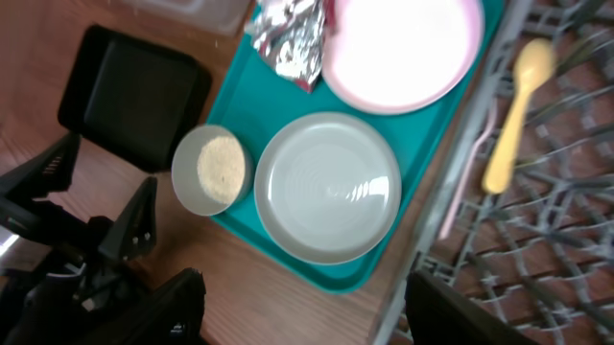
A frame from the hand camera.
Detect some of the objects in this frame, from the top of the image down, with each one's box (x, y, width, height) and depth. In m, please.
- teal tray: [207, 0, 297, 293]; 0.452 m
- pink plate: [322, 0, 162, 115]; 0.388 m
- gray dish rack: [369, 0, 245, 345]; 0.317 m
- silver foil wrapper: [246, 0, 88, 92]; 0.383 m
- black plastic container: [59, 26, 152, 146]; 0.534 m
- yellow spoon: [483, 38, 72, 156]; 0.294 m
- pink straw: [437, 101, 60, 139]; 0.318 m
- white plate: [254, 112, 147, 152]; 0.401 m
- white bowl: [172, 126, 81, 90]; 0.446 m

